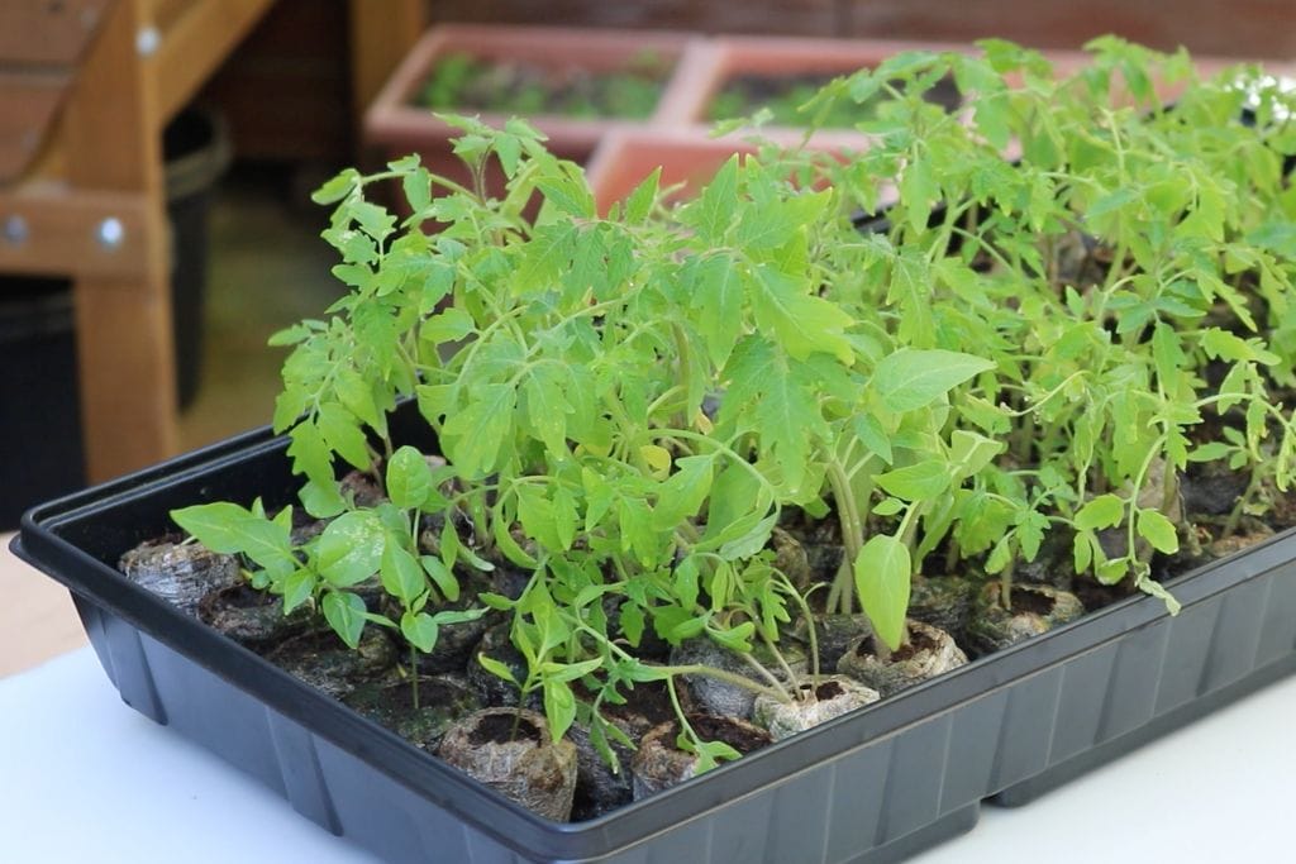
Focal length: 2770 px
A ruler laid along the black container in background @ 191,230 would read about 1.0 feet.
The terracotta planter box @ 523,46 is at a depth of 10.1 feet.
